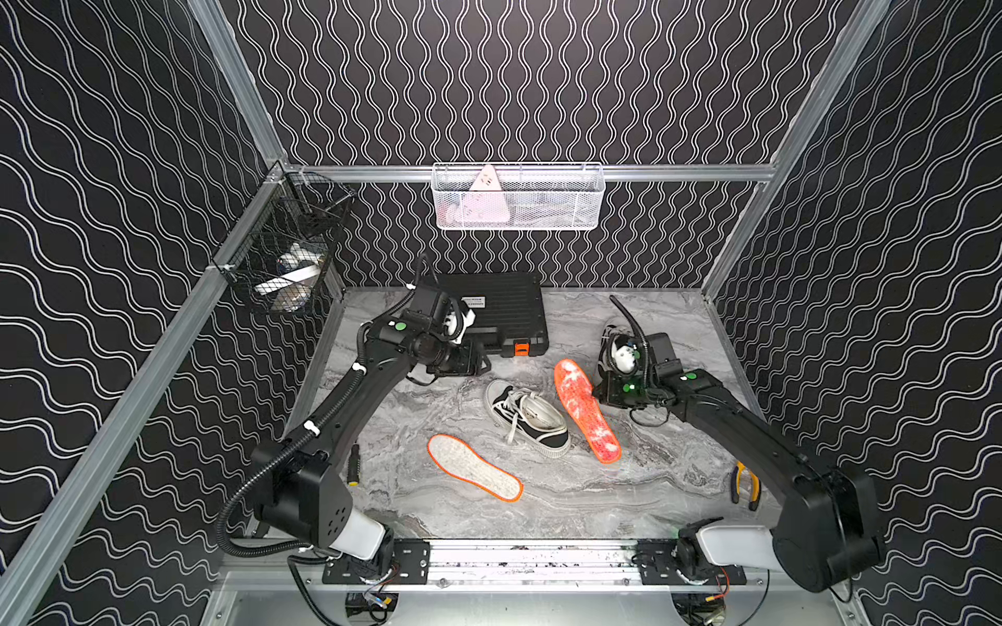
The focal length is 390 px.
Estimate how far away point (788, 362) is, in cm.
91.6
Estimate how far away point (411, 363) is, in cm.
57.7
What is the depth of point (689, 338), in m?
1.122
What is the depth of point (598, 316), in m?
1.167
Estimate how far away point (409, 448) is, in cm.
91.3
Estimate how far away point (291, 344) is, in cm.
101.5
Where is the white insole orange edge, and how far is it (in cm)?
(454, 455), 89.1 cm
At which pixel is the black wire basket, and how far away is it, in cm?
(277, 260), 85.4 cm
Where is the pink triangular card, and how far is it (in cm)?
(494, 207), 88.9 cm
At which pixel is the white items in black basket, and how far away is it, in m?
(298, 269), 0.763 m
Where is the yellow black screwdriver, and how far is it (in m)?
(354, 454), 0.884 m
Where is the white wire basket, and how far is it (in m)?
(491, 195), 0.942 m
